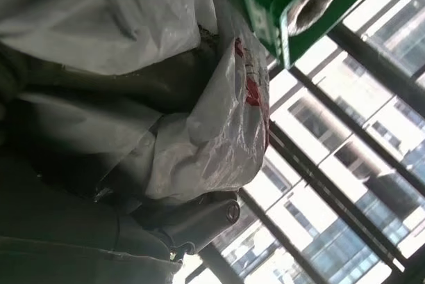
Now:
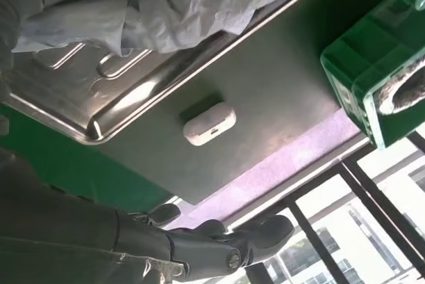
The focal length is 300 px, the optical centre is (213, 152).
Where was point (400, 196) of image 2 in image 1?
[287, 125]
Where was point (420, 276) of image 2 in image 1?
[306, 184]
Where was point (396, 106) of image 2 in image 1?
[298, 27]
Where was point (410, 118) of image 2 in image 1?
[307, 37]
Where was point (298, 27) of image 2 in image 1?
out of view
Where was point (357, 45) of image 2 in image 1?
out of view
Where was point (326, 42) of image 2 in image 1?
out of view
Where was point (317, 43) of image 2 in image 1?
out of view
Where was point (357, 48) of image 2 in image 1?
out of view
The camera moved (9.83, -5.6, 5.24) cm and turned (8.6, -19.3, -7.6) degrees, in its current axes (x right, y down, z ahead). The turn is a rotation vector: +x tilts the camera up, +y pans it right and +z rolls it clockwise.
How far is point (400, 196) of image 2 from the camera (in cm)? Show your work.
Match in image 1: (287, 125)
Lens distortion: small
Corrected for the turn = (287, 125) rotated by (-8.6, 19.3, 7.6) degrees = (409, 189)
Disparity in x = 409 − 400 = 9 px, too small to triangulate
Depth ≈ 239.5 cm
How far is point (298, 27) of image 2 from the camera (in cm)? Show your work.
Match in image 1: out of view, so can't triangulate
Depth ≈ 41.2 cm
